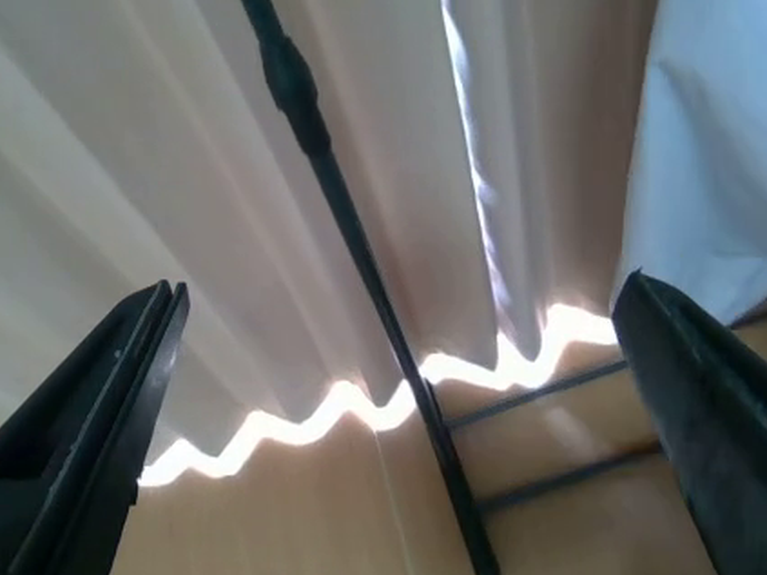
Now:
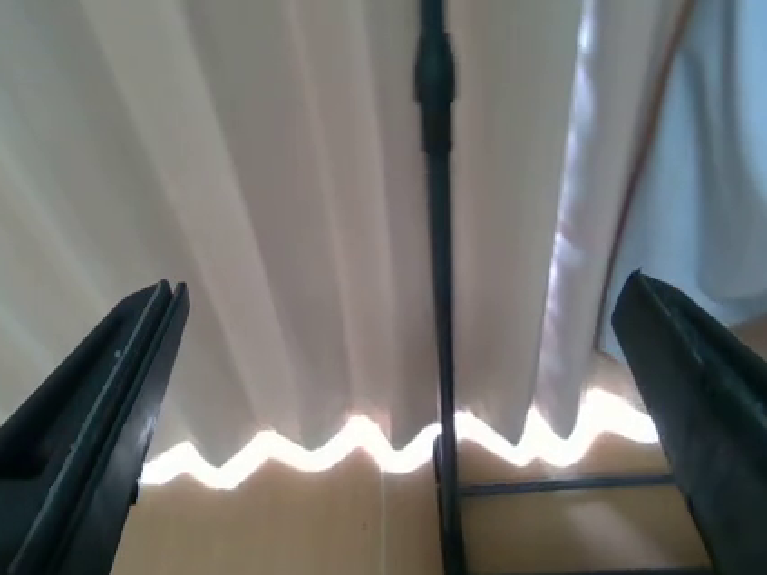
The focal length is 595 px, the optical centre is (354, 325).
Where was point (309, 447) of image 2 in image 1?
[296, 421]
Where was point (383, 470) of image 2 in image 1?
[373, 427]
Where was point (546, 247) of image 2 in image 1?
[468, 188]
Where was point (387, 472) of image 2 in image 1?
[377, 428]
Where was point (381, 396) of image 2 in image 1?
[351, 363]
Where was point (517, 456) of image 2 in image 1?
[497, 381]
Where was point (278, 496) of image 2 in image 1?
[279, 471]
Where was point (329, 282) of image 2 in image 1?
[267, 271]
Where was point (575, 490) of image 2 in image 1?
[551, 395]
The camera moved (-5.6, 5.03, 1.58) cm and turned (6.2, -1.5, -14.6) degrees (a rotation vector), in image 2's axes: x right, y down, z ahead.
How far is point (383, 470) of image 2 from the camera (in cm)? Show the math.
Same point in image 1: (373, 427)
Lens distortion: small
Corrected for the turn = (373, 427) rotated by (-6.2, 1.5, 14.6) degrees = (354, 498)
Shift in x = 354 - 383 = -29 px
Pixels from centre = 354 - 354 = 0 px
Depth = (focal length × move right - pixels from centre × move ahead) / shift = (595 × (-5.6) - 0 × 1.58) / (-29) = (-3332 - 0) / (-29) = -3332 / (-29) = 114.9 cm
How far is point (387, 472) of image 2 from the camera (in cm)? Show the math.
Same point in image 1: (377, 428)
Lens distortion: small
Corrected for the turn = (377, 428) rotated by (-6.2, 1.5, 14.6) degrees = (358, 500)
Shift in x = 358 - 387 = -29 px
Pixels from centre = 358 - 354 = 4 px
Depth = (focal length × move right - pixels from centre × move ahead) / shift = (595 × (-5.6) - 4 × 1.58) / (-29) = (-3332 - 6.32) / (-29) = -3338.32 / (-29) = 115.1 cm
